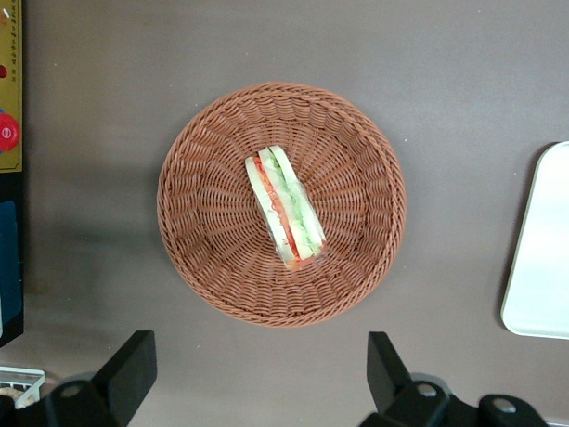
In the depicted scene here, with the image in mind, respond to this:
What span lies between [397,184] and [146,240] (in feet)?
1.118

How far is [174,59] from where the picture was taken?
45.0 centimetres

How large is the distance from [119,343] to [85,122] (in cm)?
32.1

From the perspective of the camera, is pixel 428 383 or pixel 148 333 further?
pixel 148 333

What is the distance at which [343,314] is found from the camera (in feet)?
1.662

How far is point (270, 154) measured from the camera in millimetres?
424

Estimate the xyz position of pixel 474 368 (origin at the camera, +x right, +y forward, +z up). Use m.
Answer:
(0.278, 0.514, -0.226)

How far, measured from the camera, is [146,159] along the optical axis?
1.565ft

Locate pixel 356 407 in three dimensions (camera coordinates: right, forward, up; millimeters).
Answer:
(110, 537, -296)

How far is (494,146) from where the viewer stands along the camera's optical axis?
0.450m

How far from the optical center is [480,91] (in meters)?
0.438

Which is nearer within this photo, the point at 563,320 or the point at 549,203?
the point at 549,203

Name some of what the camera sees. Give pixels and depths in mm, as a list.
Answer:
- sandwich (285, 206): 384 mm
- basket (204, 262): 472 mm

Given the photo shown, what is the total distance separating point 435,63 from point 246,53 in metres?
0.230

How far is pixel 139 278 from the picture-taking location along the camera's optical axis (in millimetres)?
512

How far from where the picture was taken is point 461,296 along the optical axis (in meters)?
0.492

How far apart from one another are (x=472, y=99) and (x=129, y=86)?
1.407ft
